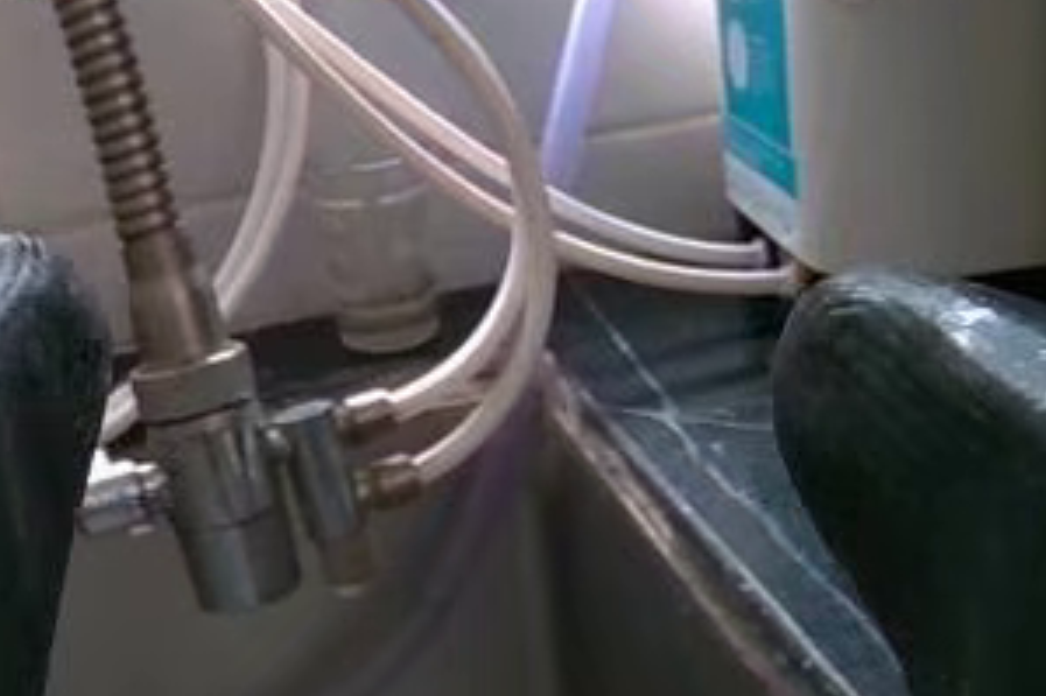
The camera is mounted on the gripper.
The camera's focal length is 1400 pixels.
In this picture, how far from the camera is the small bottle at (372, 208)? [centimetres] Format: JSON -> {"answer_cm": 41.7}
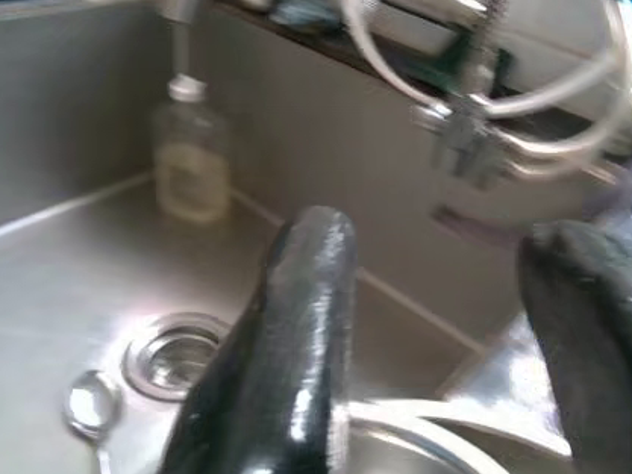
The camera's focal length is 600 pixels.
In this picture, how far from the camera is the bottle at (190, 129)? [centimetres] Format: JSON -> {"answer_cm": 63.9}
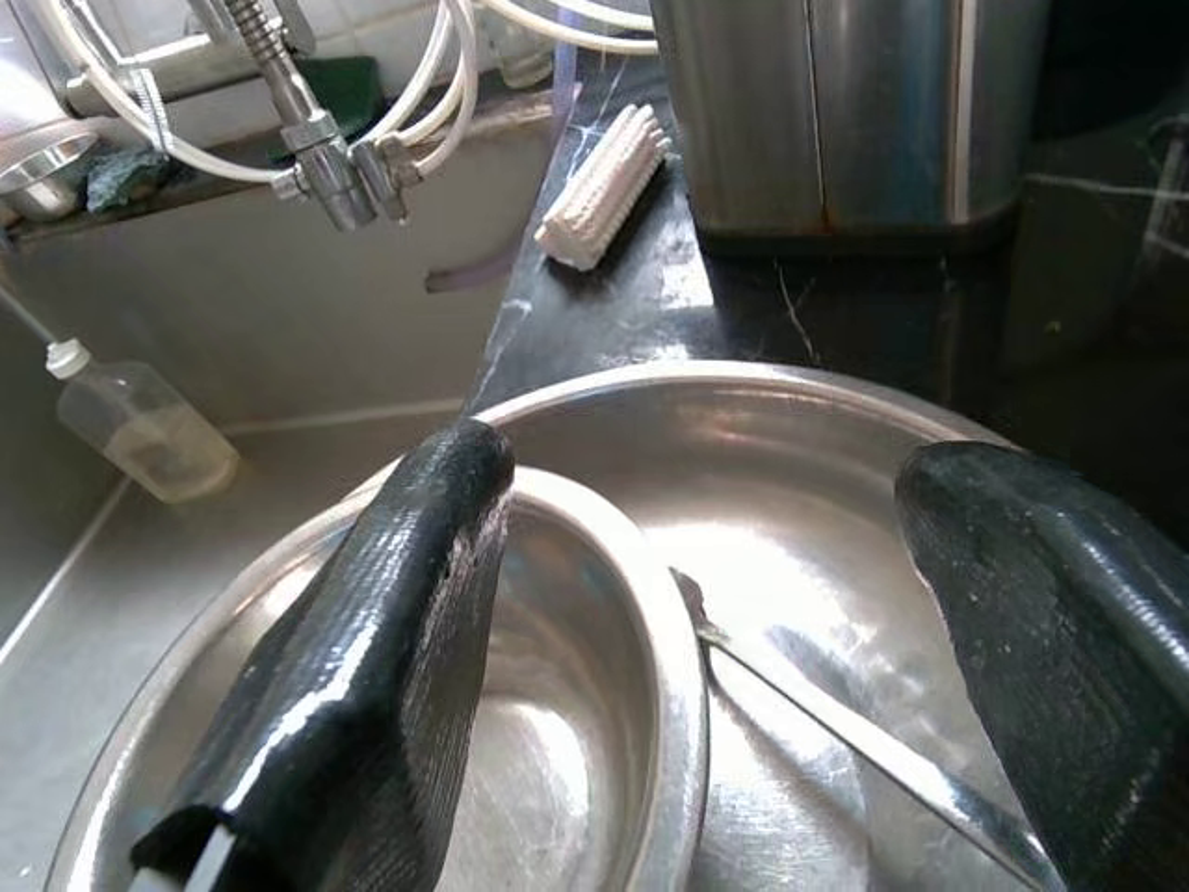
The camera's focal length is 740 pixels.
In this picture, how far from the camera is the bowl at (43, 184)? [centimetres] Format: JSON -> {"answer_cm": 53.6}
